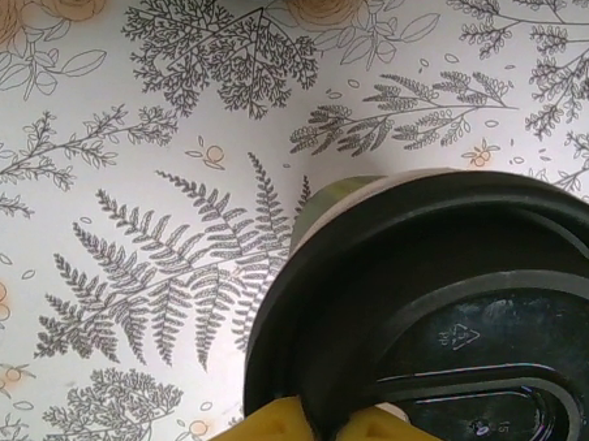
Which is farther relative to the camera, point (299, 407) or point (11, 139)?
point (11, 139)

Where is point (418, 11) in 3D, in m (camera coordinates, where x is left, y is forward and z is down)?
(-0.057, 0.234, -0.096)

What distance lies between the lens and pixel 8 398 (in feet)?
0.840

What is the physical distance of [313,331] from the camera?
8.8 cm

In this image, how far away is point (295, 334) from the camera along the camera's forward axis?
92 mm

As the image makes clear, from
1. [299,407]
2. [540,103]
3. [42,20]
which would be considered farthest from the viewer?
[540,103]

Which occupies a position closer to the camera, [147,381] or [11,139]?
[11,139]

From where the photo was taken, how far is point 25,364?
0.831 feet

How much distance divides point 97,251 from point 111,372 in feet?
0.208

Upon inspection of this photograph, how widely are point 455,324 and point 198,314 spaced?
188mm

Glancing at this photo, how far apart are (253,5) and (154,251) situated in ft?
0.400

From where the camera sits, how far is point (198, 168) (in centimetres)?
24.1

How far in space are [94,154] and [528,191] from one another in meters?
0.200

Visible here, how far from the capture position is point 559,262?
0.270 feet

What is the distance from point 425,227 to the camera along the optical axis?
87mm

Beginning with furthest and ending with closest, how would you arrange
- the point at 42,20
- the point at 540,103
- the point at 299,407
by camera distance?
the point at 540,103 → the point at 42,20 → the point at 299,407

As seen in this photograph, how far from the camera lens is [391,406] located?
0.088 meters

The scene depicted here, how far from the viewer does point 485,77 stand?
0.792ft

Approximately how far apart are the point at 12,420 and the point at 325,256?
247 mm

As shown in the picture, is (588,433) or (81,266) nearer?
(588,433)

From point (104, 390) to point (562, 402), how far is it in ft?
0.749

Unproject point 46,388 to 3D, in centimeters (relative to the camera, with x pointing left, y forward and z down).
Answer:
(12.5, 25.6, 8.5)

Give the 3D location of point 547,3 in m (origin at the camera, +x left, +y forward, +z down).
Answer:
(-0.119, 0.237, -0.102)
